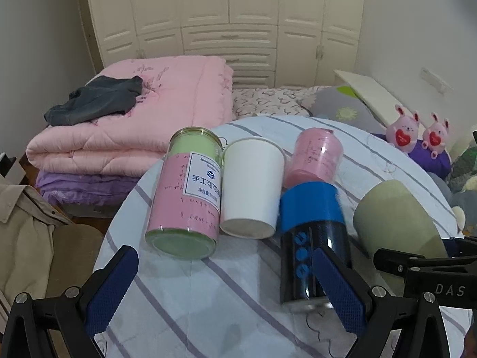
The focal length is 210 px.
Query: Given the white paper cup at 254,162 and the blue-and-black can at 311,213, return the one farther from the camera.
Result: The white paper cup.
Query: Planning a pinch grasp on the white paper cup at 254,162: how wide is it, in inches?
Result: Approximately 2.3 inches.
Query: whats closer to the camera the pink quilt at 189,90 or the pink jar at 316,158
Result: The pink jar.
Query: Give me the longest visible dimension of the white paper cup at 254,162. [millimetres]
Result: Approximately 102 millimetres.
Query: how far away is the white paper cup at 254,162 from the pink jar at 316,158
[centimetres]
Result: Approximately 7.2 centimetres.
